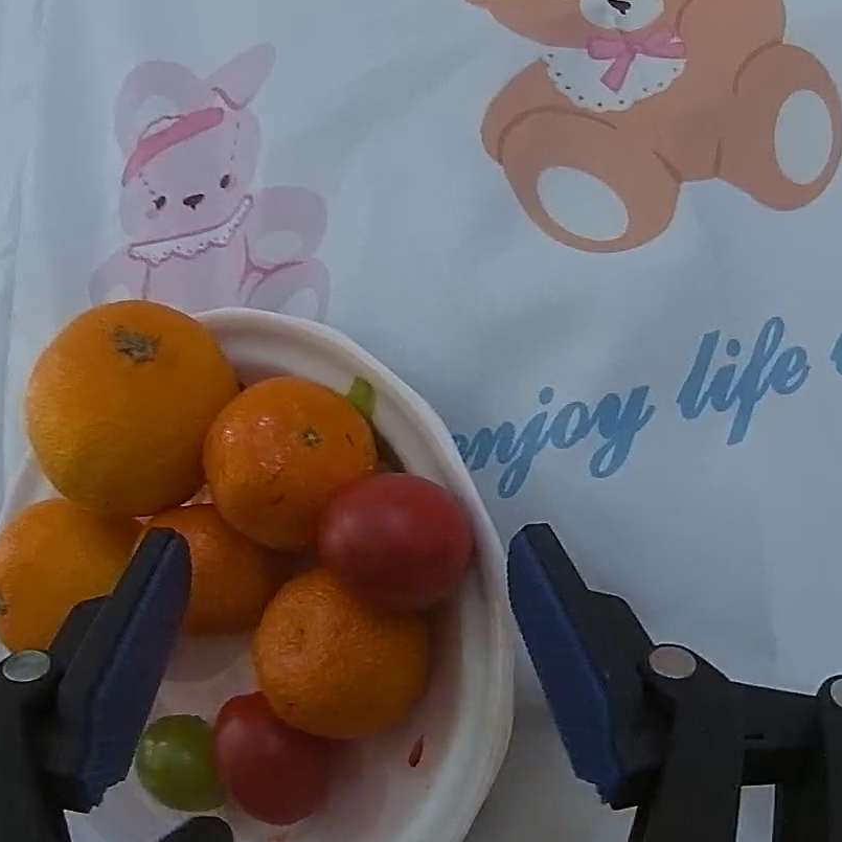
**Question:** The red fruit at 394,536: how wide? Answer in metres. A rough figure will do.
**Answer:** 0.03

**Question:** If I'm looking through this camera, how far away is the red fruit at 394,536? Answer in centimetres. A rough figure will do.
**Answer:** 13

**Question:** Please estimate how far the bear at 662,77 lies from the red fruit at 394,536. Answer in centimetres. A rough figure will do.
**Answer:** 14

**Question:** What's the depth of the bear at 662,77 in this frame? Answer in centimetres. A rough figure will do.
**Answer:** 15

